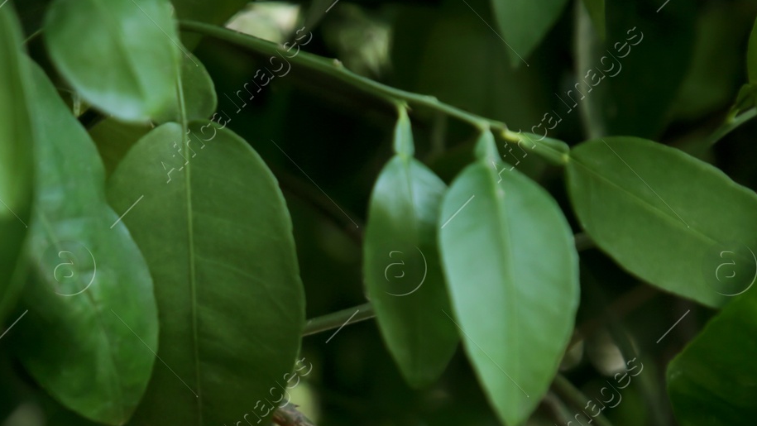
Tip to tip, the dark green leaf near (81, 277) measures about 8.2 centimeters.
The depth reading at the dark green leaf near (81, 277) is 35.2 centimeters.
